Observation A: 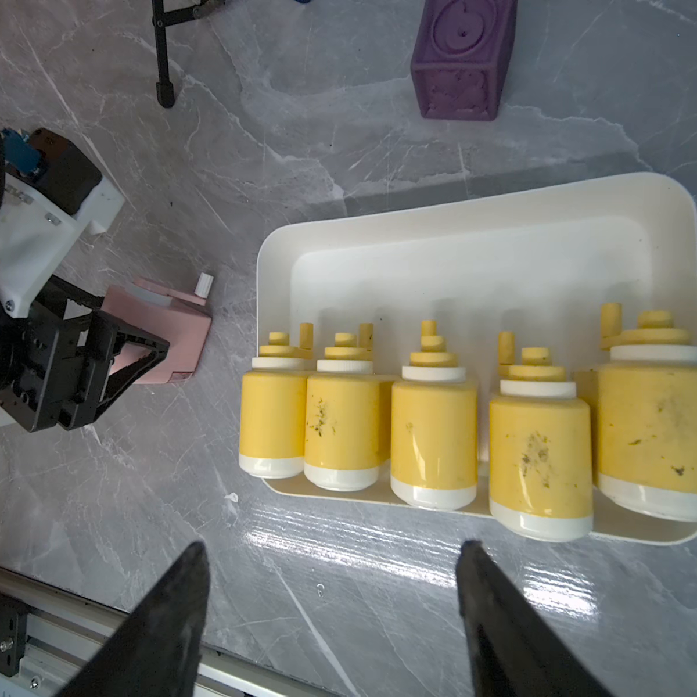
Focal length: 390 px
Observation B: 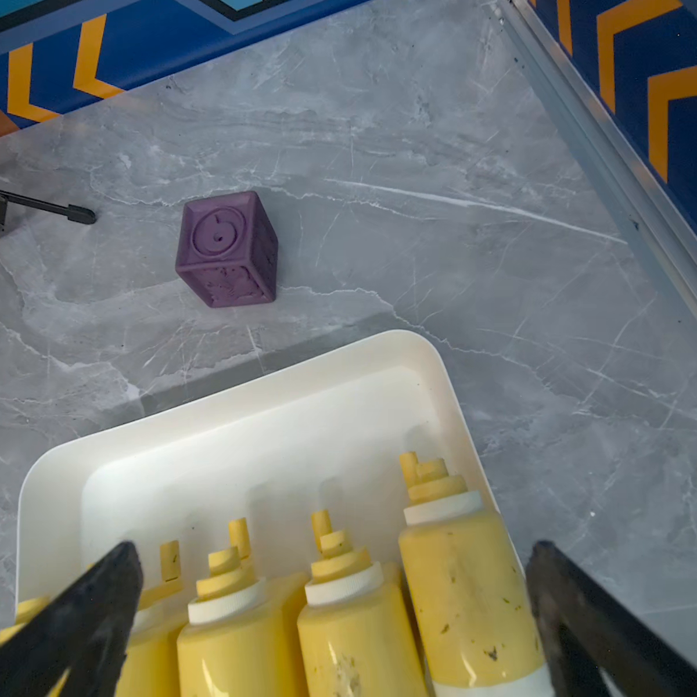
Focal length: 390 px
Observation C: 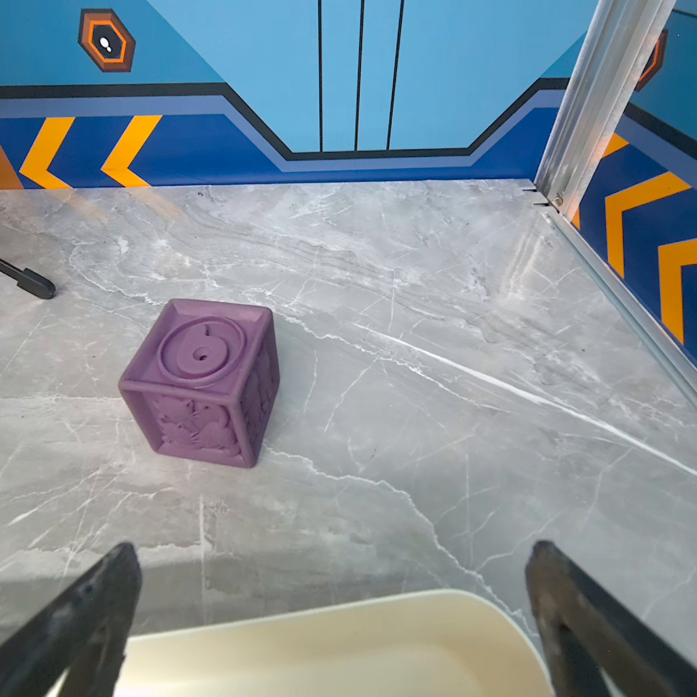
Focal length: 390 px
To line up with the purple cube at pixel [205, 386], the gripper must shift left.
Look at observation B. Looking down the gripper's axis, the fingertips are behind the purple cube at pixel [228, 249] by 7.9 in.
